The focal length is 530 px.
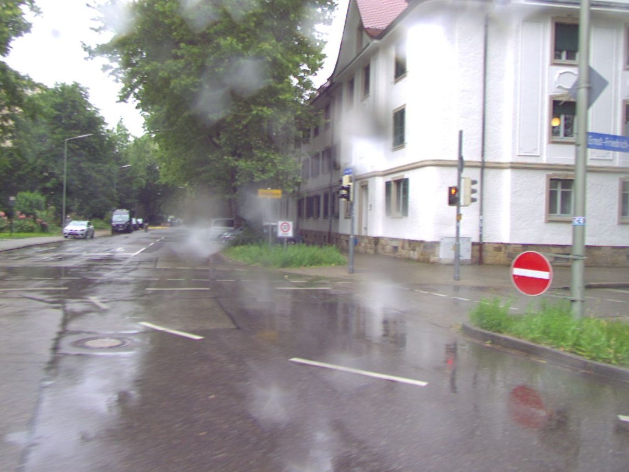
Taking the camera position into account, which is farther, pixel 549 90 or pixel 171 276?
pixel 549 90

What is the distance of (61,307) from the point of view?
8.58 m

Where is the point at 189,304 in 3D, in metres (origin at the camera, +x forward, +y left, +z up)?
(9.45, 2.27, -1.20)

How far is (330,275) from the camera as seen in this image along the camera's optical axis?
1775 centimetres

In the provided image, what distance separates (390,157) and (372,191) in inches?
84.2

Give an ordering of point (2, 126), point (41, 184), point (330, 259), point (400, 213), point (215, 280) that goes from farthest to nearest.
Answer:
point (41, 184) > point (2, 126) > point (400, 213) > point (330, 259) > point (215, 280)

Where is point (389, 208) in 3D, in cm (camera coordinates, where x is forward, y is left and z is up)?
(2501, -340, 122)

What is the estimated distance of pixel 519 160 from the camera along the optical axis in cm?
2143

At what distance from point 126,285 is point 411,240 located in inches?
525

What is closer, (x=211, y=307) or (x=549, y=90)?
(x=211, y=307)

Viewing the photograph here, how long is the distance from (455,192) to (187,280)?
8663 millimetres

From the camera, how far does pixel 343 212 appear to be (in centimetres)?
3153

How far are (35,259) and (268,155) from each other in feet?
33.9

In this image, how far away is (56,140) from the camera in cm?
5881

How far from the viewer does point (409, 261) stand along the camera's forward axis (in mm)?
20927

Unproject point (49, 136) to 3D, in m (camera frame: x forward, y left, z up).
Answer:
(59.55, 31.31, 11.32)

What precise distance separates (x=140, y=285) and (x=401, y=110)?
50.4 ft

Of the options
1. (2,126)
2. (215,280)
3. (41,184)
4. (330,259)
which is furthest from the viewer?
(41,184)

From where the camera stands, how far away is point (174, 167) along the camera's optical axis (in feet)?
143

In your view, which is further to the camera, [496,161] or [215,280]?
[496,161]

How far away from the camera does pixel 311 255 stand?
20.6 metres

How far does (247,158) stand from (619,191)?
15131mm

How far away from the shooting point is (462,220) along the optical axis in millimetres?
17244
